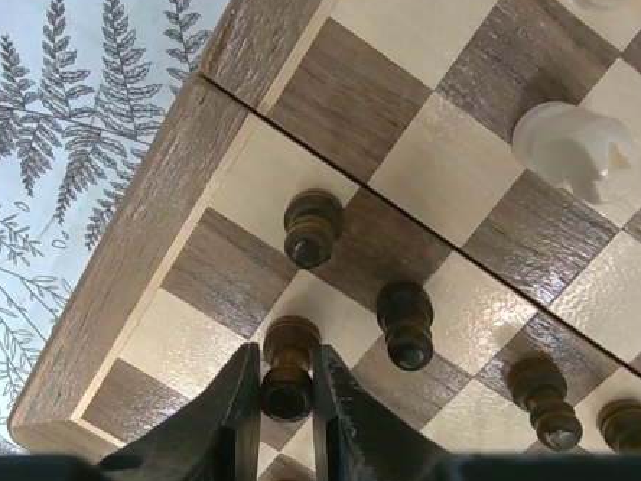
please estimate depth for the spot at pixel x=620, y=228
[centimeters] 15 centimeters
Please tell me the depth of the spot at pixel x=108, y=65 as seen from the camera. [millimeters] 168 millimeters
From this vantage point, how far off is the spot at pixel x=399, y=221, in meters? 0.15 meters
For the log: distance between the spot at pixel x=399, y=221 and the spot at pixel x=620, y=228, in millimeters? 57 millimeters
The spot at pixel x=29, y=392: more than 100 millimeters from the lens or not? yes
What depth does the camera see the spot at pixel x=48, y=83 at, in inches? 7 inches
